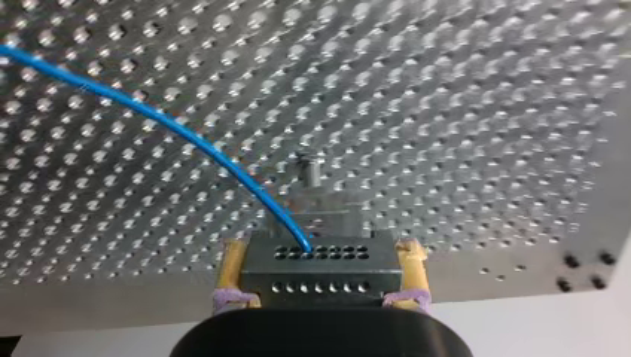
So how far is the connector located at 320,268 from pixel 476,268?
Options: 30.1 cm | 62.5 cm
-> 30.1 cm
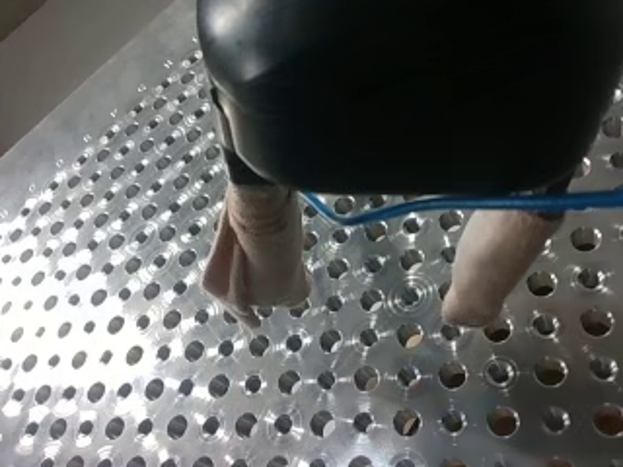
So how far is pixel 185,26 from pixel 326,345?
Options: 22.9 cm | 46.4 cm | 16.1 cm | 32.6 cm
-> 22.9 cm
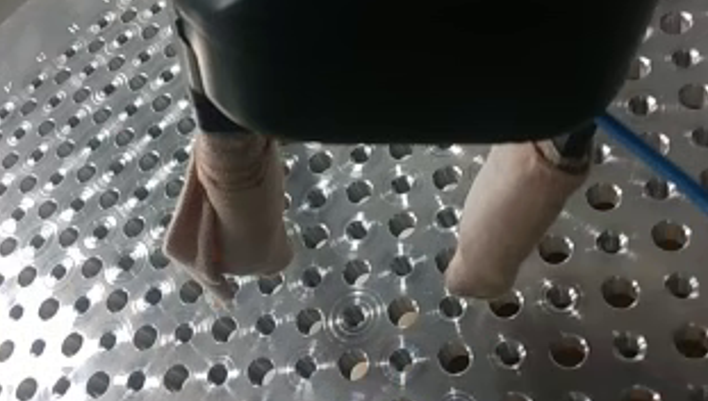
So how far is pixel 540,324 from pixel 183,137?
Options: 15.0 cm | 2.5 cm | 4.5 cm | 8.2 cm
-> 15.0 cm
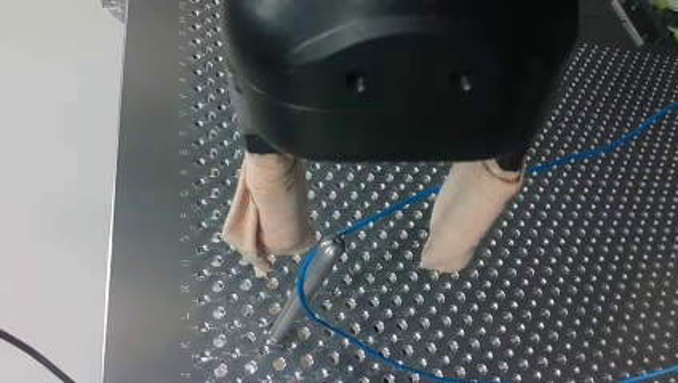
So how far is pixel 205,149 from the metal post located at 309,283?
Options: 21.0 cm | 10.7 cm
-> 21.0 cm
